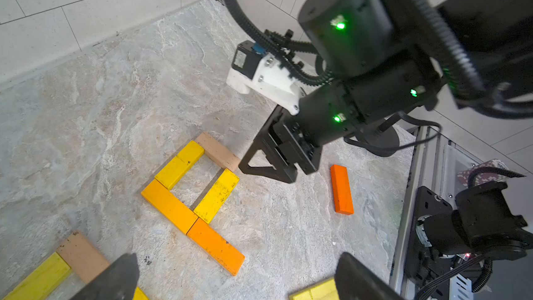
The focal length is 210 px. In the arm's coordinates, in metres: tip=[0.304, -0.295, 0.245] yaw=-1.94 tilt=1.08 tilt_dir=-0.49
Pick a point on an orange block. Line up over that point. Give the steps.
Orange block: pixel (205, 236)
Where the gripper would land: (200, 281)
Offset right in the picture: about -0.001 m
Offset up in the picture: about 0.051 m
Picture right, in the arm's axes = (cos(yaw), sin(yaw)) = (cos(-1.94), sin(-1.94)) = (-0.361, -0.933)
Picture up, in the arm's axes = (-sin(yaw), cos(yaw)) = (0.933, -0.361)
Move = offset right * picture right + offset up * picture up = -0.001 * (-0.361, -0.933) + 0.051 * (0.933, -0.361) = (0.048, -0.017) m
Goal = tip + move = (0.304, -0.295) + (0.048, -0.017) = (0.352, -0.312) m
Distance to move = sqrt(0.048^2 + (-0.017)^2) = 0.051 m
Lined up to begin with (within 0.02 m)? 0.051 >= 0.02, so no
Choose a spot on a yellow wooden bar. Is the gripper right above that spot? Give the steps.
Yellow wooden bar: pixel (209, 206)
Where the gripper would land: (200, 281)
Offset right in the picture: about 0.003 m
Offset up in the picture: about 0.091 m
Picture right, in the arm's axes = (cos(yaw), sin(yaw)) = (cos(-1.94), sin(-1.94)) = (-0.361, -0.933)
Picture up, in the arm's axes = (-sin(yaw), cos(yaw)) = (0.933, -0.361)
Move = offset right * picture right + offset up * picture up = 0.003 * (-0.361, -0.933) + 0.091 * (0.933, -0.361) = (0.084, -0.036) m
Goal = tip + move = (0.304, -0.295) + (0.084, -0.036) = (0.388, -0.331) m
Distance to move = sqrt(0.084^2 + (-0.036)^2) = 0.091 m
Lined up (within 0.02 m)? 0.091 >= 0.02, so no
